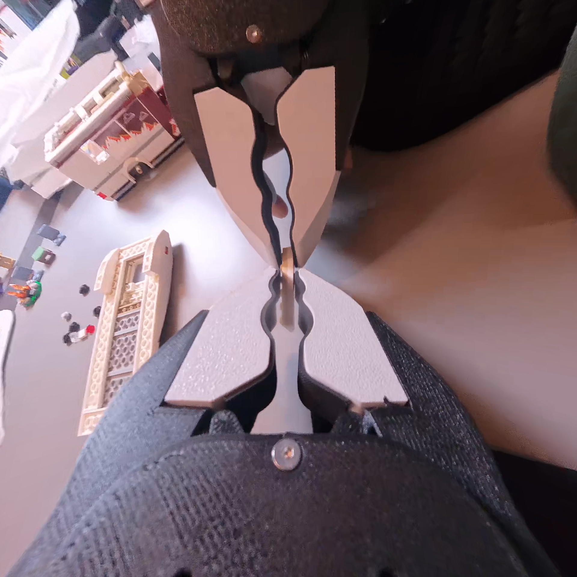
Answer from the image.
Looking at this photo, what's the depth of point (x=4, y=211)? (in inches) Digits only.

17.3

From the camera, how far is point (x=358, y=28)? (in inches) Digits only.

3.9

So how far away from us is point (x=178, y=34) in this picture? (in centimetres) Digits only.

10.2

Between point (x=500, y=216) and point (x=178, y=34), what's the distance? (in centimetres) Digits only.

18.3

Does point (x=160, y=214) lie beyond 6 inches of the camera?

Yes

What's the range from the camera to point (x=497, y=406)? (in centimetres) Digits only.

11.0

